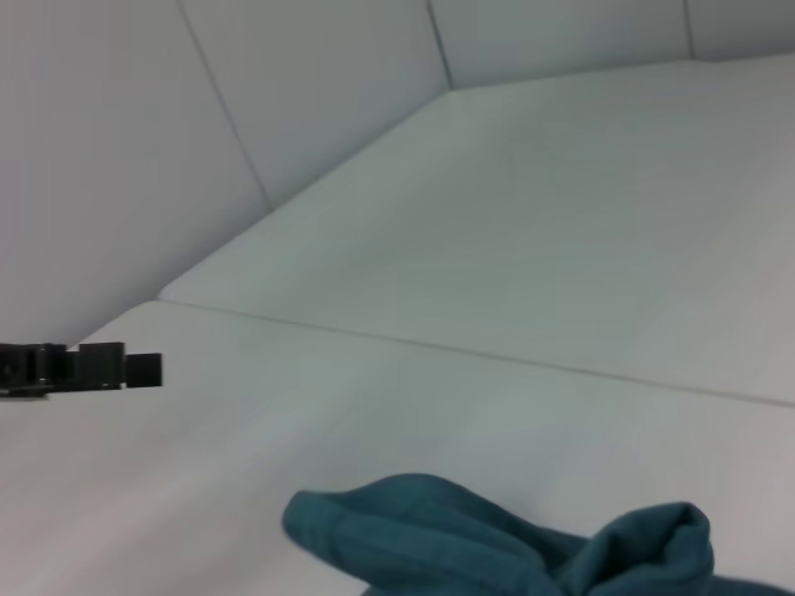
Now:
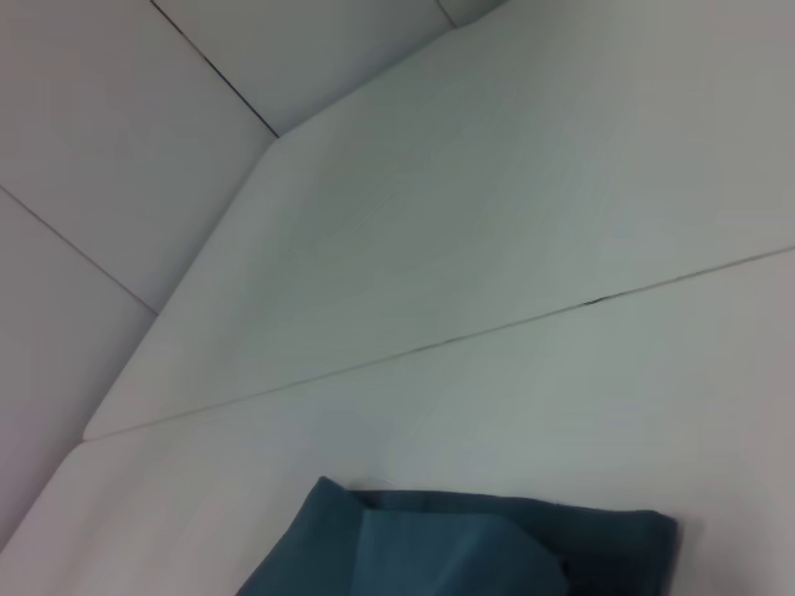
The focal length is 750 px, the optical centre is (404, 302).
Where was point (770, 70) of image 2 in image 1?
out of view
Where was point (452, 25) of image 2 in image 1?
[691, 55]
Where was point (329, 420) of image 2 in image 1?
[444, 398]
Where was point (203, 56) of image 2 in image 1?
out of view
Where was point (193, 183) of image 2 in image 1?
[358, 99]
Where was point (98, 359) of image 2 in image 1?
[202, 227]
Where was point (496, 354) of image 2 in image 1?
[674, 417]
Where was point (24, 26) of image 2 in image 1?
out of view
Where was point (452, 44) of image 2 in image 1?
[685, 73]
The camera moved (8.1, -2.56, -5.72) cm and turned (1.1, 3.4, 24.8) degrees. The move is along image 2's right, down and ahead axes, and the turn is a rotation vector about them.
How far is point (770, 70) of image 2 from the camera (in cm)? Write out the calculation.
Same point in image 1: out of view, so can't triangulate
Estimated depth ≈ 50.2 cm
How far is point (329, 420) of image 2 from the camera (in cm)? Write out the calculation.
Same point in image 1: (444, 398)
Lens distortion: small
Corrected for the turn = (444, 398) rotated by (-1.1, -3.4, -24.8) degrees = (440, 396)
Shift in x = 440 − 329 = 111 px
Pixels from centre = 440 − 404 = 36 px
Depth = (focal length × move right − pixels from centre × move ahead) / shift = (750 × 8.1 − 36 × (-5.72)) / 111 = (6075 − (-205.92)) / 111 = 6280.92 / 111 = 56.6 cm
